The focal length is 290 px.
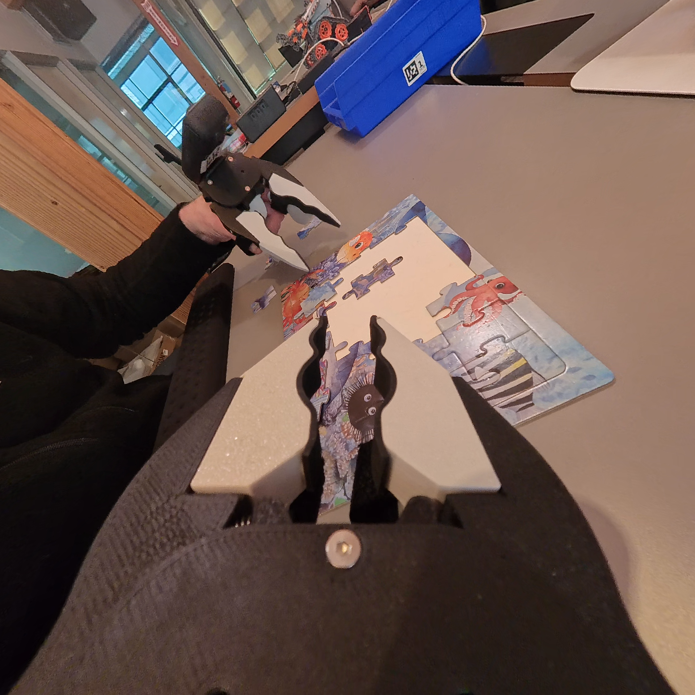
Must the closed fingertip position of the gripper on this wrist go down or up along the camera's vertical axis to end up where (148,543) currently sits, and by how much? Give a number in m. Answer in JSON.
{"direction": "down", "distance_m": 0.051}

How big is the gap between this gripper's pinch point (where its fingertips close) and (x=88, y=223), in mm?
899

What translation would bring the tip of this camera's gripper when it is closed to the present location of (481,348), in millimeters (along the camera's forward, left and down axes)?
(48, -92, 15)

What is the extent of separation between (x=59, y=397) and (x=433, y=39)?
0.775m

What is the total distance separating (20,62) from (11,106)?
4085 mm

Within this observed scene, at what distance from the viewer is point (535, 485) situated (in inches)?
2.50

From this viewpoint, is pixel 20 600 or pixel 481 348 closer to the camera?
pixel 481 348

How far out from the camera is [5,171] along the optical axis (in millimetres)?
623

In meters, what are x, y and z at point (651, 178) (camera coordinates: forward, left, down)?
(0.198, -0.206, -0.115)

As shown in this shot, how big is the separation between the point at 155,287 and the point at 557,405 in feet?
1.788

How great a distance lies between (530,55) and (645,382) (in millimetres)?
474

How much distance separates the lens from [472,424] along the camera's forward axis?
0.078 meters

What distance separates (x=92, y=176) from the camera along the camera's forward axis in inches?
28.31

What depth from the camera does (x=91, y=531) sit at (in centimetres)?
27.6

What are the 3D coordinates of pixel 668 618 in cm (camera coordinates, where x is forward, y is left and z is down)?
(10.4, -11.5, 9.7)

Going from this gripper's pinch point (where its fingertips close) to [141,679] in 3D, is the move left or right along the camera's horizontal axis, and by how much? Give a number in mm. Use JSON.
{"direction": "left", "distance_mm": 27}

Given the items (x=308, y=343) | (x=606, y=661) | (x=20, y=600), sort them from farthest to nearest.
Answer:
(x=20, y=600) → (x=308, y=343) → (x=606, y=661)

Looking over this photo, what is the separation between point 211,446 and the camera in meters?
0.071

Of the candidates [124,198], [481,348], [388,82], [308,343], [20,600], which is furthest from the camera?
[124,198]

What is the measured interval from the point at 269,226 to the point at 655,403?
410 millimetres

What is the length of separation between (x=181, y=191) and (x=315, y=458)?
5.651 m

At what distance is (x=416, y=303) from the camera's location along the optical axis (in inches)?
10.17

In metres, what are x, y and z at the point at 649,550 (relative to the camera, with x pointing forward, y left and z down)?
(0.115, -0.119, 0.080)

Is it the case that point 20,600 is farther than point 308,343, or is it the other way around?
point 20,600

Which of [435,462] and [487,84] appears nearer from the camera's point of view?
[435,462]

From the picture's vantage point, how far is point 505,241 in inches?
9.43

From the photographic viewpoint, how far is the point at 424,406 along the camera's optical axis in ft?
0.274
